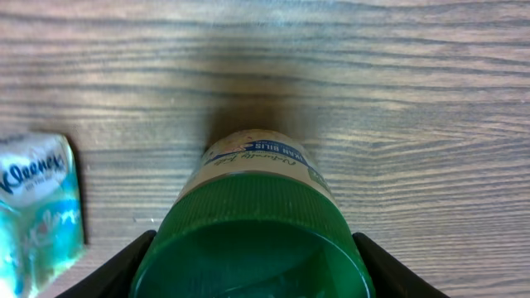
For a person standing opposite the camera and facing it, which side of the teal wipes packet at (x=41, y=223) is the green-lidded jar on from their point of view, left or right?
Left
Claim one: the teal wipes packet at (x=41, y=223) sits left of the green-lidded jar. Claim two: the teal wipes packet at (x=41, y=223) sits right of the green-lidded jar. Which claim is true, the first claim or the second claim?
The first claim
